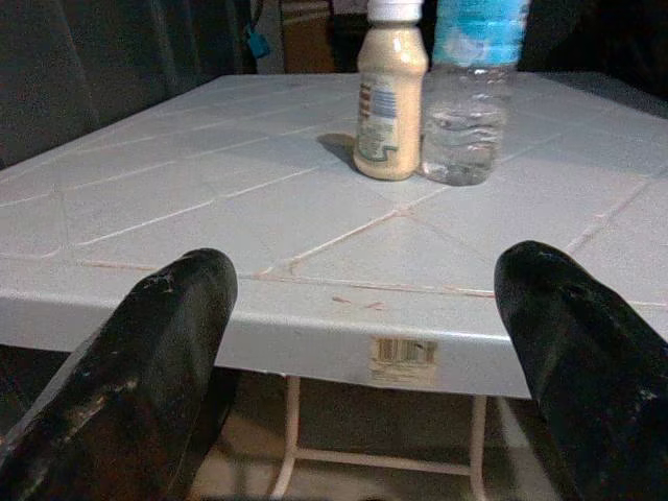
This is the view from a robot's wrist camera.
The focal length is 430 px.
Depth to point <484, 162>, please. Answer in centimetres. Use a full sentence.
Answer: The range from the camera to point <484, 162> is 34.7 cm.
Depth to point <628, 123>, please. Answer in centimetres. Use a full sentence.
Answer: The range from the camera to point <628, 123> is 51.2 cm.
Depth to point <153, 227>, please. Answer in centimetres. Use a full sentence.
Answer: The range from the camera to point <153, 227> is 30.8 cm.
